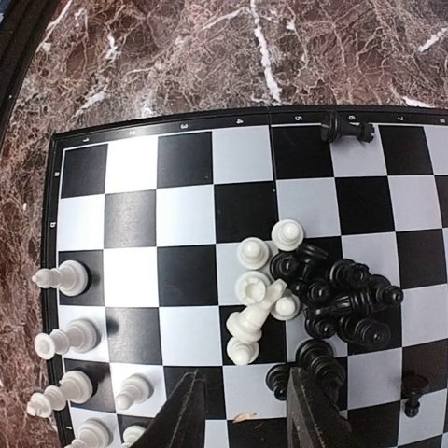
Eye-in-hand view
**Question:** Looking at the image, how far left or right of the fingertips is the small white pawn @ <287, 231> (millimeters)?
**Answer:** It's 20 mm to the right.

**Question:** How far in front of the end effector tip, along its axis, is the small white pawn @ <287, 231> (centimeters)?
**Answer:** Around 7.4 cm forward.

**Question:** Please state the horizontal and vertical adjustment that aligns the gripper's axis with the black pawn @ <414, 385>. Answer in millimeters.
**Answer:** Move 88 mm to the right and 46 mm down.

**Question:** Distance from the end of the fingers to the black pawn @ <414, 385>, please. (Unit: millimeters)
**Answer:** It measures 102 mm.

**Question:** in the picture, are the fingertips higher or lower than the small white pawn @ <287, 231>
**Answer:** The fingertips are lower in the picture.

